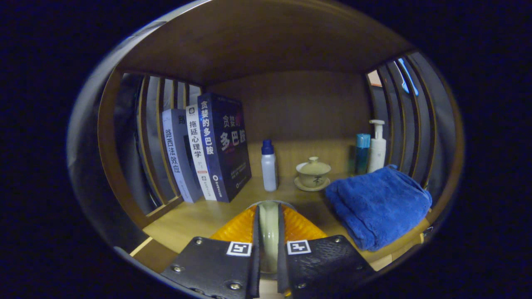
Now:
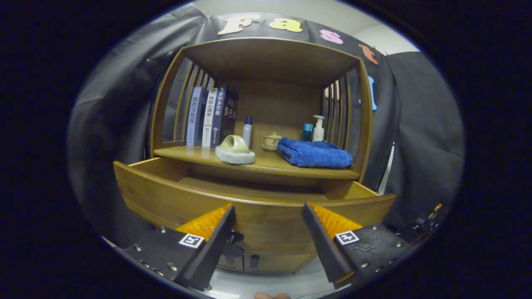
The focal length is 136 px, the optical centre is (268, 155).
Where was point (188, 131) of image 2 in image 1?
[179, 185]
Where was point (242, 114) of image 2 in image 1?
[255, 131]
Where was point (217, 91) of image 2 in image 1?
[197, 110]
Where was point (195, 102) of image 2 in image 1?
[170, 138]
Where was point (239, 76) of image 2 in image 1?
[232, 72]
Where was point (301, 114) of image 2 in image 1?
[344, 116]
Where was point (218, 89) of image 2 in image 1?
[199, 107]
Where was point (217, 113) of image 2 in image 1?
[210, 150]
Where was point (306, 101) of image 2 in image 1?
[347, 95]
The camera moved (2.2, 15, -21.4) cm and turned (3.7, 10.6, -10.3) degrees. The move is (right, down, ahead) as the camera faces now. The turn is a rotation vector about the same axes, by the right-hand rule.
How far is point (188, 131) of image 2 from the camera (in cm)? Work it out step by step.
Match in image 1: (179, 185)
Lens distortion: too large to triangulate
Depth ≈ 43.1 cm
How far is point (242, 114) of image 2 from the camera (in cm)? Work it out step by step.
Match in image 1: (255, 131)
Lens distortion: too large to triangulate
Depth ≈ 60.6 cm
